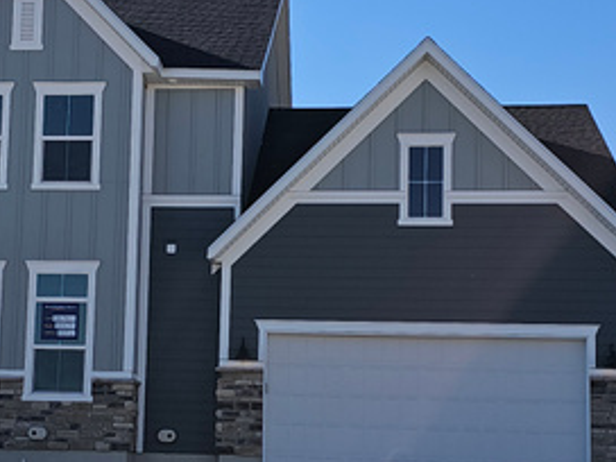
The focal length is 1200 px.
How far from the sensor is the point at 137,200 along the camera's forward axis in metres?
17.3

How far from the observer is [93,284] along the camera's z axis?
17.1 meters

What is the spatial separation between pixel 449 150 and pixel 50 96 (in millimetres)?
5867

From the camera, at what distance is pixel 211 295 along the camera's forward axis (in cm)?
1738

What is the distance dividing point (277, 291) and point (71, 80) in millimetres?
4380

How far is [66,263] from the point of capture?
1718cm

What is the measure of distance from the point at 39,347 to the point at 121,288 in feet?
4.80

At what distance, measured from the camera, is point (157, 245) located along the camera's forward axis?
17501 mm

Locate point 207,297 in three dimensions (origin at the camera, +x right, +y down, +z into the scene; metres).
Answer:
(-1.47, 0.97, 17.37)

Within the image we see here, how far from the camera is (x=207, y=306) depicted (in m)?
17.3

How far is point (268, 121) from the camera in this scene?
70.2 ft

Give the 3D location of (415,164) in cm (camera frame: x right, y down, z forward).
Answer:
(150, -94, 1730)

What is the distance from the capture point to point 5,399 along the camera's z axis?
1675cm

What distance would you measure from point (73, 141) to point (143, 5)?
360 centimetres

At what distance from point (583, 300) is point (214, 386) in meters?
5.27

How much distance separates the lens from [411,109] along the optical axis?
57.0 ft

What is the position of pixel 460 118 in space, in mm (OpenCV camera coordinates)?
(2129, -1570, 17300)

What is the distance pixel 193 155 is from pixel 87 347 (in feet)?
10.8
